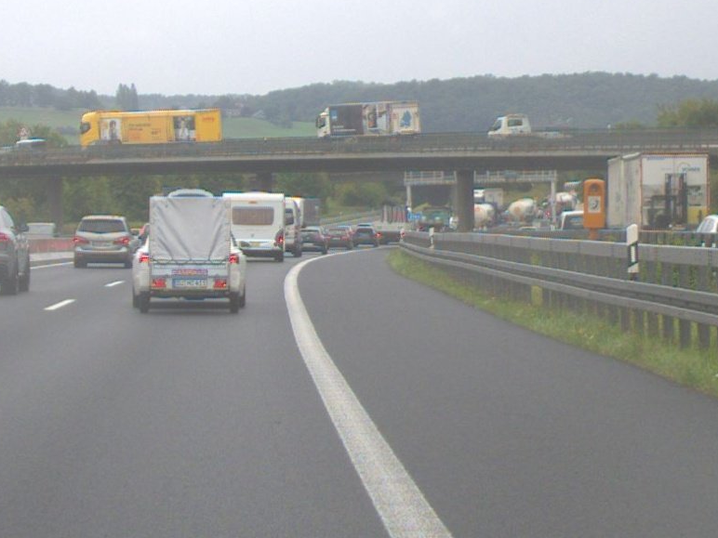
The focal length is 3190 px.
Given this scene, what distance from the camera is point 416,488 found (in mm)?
17544

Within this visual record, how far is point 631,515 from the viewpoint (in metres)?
16.0

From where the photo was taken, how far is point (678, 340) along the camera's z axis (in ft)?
113

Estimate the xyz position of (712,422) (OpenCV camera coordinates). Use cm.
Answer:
(256, 111, 2316)

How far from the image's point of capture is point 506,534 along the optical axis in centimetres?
1514

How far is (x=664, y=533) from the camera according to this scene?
1507cm

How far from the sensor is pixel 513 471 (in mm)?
18772

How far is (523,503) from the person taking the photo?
649 inches

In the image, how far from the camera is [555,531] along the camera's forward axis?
15081 millimetres

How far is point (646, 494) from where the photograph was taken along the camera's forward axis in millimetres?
17410
